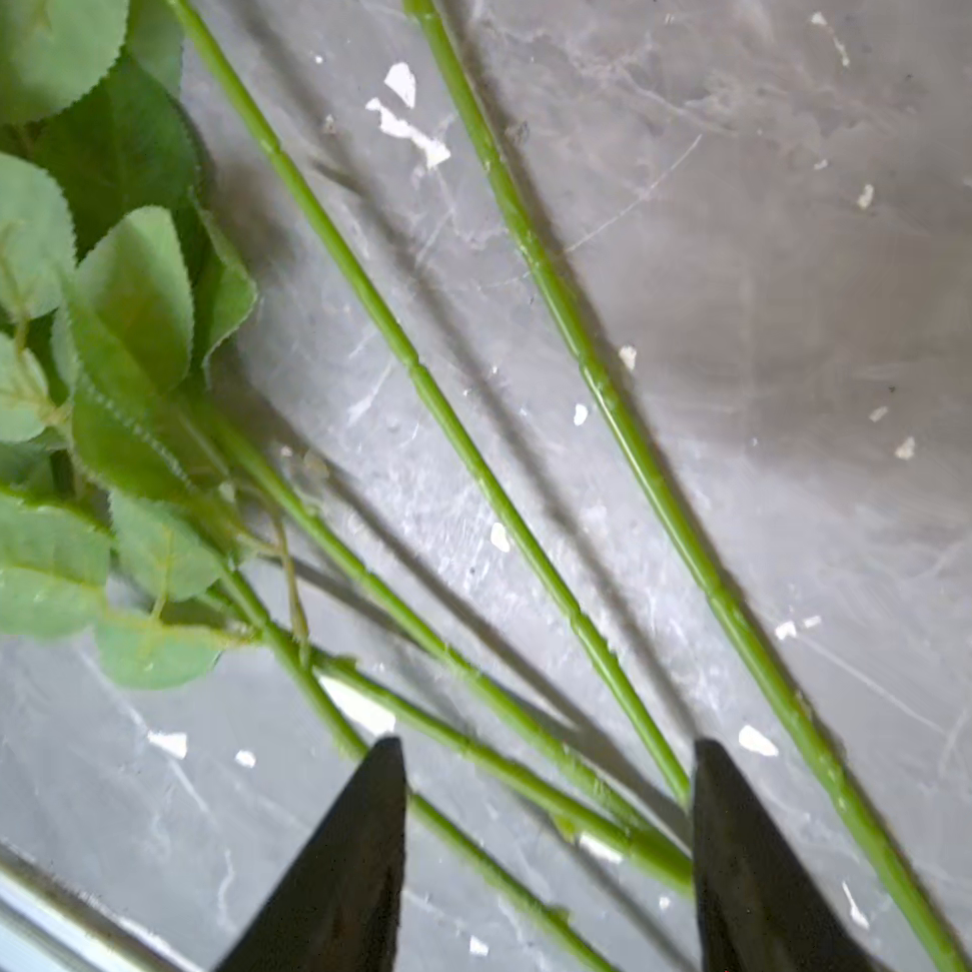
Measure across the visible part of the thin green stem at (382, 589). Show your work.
Real size ≈ 15.6 cm
Edges: (190, 405), (633, 829)
Size in the image = √((633 - 190)² + (829 - 405)²) = 613 px
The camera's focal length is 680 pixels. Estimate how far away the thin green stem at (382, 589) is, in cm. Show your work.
Distance from the camera = focal length × real size / size in the image = 680 × 15.6 / 613 = 17.3 cm
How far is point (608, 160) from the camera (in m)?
0.154
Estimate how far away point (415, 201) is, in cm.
16.7
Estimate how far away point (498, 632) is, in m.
0.181
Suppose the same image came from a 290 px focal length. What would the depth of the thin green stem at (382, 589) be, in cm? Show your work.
Distance from the camera = focal length × real size / size in the image = 290 × 15.6 / 613 = 7.4 cm
